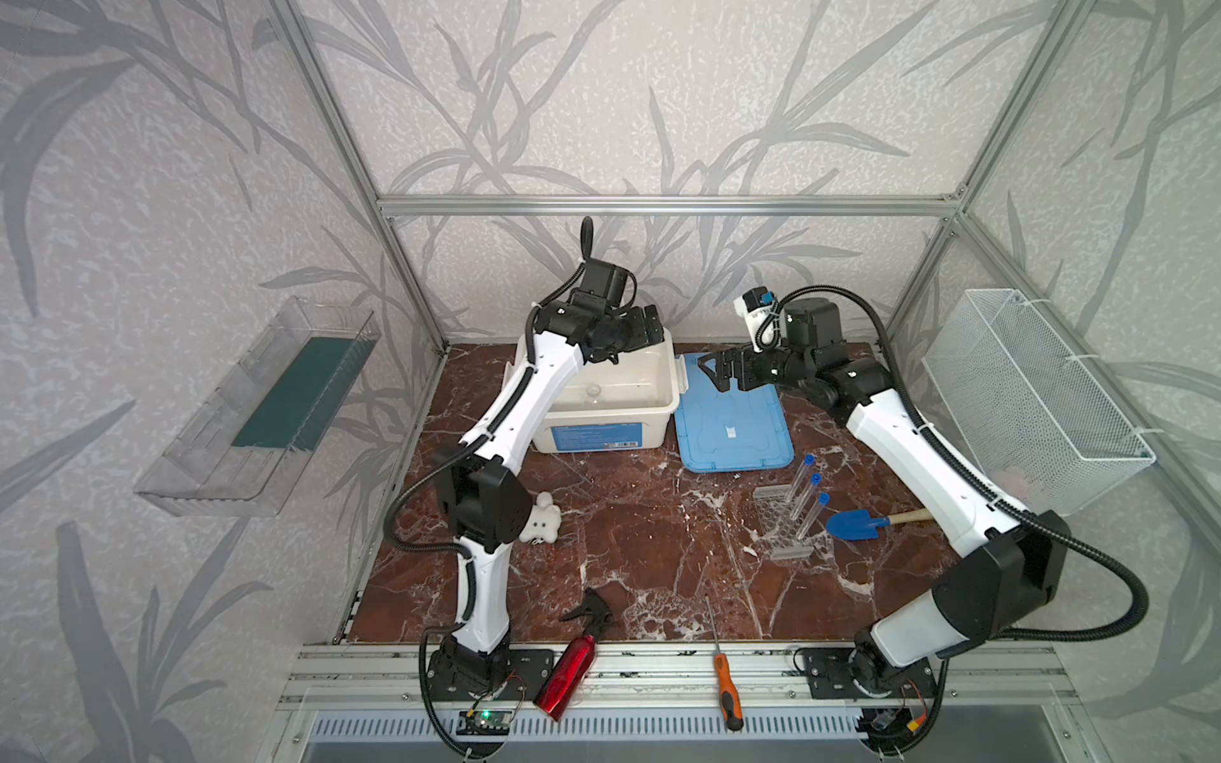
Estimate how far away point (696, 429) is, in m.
1.058
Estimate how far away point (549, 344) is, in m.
0.588
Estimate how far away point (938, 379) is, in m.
0.887
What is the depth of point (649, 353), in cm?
107.3
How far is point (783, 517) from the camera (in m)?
0.917
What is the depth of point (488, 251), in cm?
106.9
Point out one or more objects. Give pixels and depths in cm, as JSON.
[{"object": "clear test tube rack", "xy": [776, 528], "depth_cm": 91.2}]
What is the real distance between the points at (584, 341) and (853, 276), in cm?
81.7
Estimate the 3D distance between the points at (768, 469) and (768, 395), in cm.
20.3
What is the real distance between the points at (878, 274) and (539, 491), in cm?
93.6
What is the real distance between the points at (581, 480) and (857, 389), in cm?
61.2
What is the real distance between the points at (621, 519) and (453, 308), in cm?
68.7
